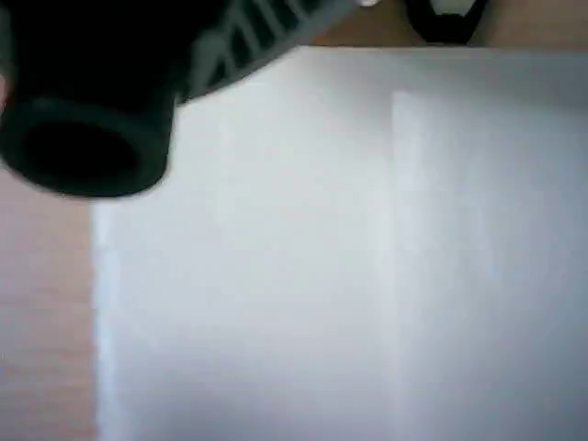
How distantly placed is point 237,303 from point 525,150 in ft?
0.528

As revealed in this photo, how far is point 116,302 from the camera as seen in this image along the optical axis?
222 mm

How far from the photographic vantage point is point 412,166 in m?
0.196

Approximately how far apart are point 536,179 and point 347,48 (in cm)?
10.9

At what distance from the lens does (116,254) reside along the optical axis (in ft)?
0.696

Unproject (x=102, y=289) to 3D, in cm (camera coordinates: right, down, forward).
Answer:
(-10.6, 3.6, 21.9)

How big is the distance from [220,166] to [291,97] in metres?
0.046

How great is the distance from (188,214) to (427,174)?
117 mm

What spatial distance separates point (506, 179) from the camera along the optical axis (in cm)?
19.8

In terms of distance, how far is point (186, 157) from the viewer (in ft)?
0.638

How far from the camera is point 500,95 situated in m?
0.185

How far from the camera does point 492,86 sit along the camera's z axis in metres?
0.184

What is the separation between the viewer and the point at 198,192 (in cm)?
20.0

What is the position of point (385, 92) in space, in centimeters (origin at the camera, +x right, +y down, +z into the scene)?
(3.6, -5.7, 18.4)
